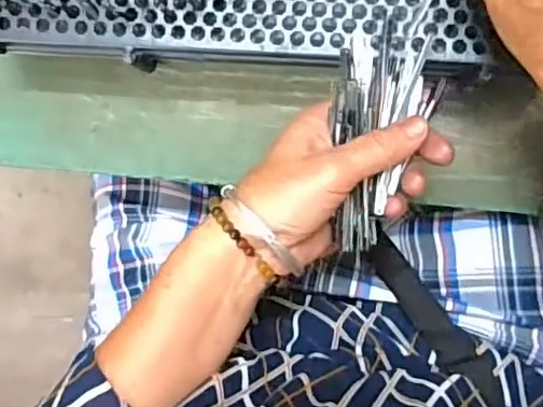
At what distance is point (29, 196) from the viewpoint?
3.581 ft

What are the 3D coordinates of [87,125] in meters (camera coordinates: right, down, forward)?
(-0.130, -0.055, 0.452)

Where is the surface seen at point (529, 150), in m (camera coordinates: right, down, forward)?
(0.177, -0.037, 0.435)

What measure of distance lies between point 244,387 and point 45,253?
2.841 feet

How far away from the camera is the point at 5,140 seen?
1.499 ft

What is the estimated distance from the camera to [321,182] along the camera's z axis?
1.047ft

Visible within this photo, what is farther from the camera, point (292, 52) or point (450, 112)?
point (450, 112)

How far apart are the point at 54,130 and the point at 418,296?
285 mm

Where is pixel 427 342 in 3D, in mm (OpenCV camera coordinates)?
(103, 92, 421)

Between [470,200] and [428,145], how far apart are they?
4.61 inches

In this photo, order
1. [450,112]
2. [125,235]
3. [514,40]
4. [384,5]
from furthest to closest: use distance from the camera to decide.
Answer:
[125,235], [450,112], [384,5], [514,40]

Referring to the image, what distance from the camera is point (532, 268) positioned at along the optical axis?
1.520 ft

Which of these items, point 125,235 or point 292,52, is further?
point 125,235

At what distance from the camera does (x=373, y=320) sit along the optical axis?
43.3 centimetres

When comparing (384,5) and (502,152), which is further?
(502,152)

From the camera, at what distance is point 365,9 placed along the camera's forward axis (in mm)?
372

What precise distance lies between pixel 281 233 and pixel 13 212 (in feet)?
2.93

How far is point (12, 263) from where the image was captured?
1.10m

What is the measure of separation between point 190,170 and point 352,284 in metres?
0.14

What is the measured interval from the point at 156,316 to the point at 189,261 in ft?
0.11

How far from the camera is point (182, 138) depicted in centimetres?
45.2

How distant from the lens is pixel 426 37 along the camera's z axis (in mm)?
368

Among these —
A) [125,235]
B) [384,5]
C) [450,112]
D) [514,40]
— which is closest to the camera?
[514,40]
